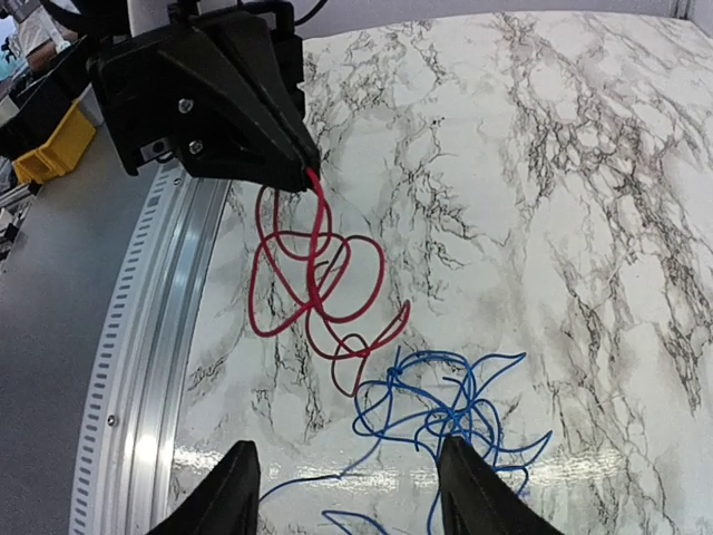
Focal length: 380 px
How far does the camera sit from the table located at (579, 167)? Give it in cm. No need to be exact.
Approx. 29 centimetres
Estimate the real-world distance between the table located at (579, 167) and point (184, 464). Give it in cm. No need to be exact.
Approx. 41 centimetres
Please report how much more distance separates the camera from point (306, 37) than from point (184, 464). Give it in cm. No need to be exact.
Approx. 33 centimetres
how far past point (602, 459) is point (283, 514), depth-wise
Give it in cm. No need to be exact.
Approx. 4 centimetres
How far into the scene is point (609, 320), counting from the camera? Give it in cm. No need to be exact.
Approx. 22 centimetres
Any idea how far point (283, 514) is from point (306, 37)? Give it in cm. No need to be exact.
Approx. 66 centimetres
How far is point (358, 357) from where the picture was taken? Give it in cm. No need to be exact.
Approx. 26 centimetres
